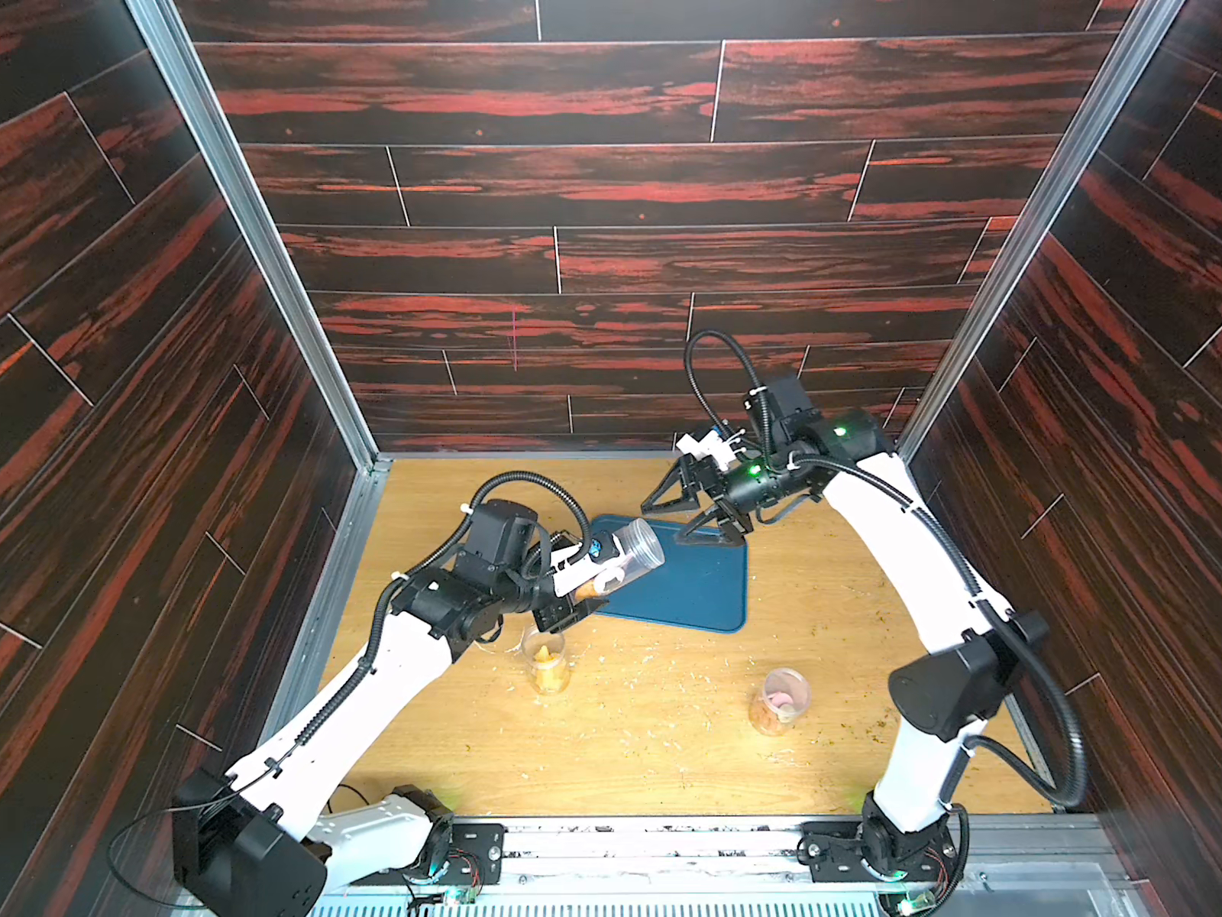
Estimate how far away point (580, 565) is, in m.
0.626
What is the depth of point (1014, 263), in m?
0.904
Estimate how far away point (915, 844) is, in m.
0.647
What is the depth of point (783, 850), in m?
0.763
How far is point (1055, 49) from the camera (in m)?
0.709
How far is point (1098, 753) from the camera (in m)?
0.770
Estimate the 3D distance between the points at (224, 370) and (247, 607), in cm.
35.5
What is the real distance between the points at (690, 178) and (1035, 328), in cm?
58.6
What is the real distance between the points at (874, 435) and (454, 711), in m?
0.718
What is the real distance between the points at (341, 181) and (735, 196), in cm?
57.8
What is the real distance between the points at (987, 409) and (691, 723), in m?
0.753
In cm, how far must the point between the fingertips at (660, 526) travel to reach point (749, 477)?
13.4
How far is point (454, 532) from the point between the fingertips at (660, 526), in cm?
26.0
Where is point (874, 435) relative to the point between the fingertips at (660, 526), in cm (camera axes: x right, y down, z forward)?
19.3, -9.3, -16.6
